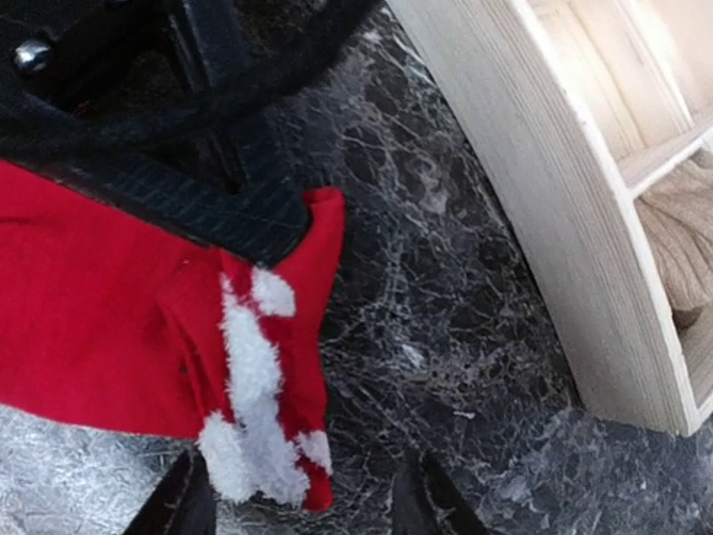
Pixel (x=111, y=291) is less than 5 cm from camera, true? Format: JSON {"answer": false}
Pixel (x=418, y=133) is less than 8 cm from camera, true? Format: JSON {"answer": false}
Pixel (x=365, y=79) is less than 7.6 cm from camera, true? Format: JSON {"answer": false}
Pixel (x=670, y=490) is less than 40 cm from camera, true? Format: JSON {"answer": true}
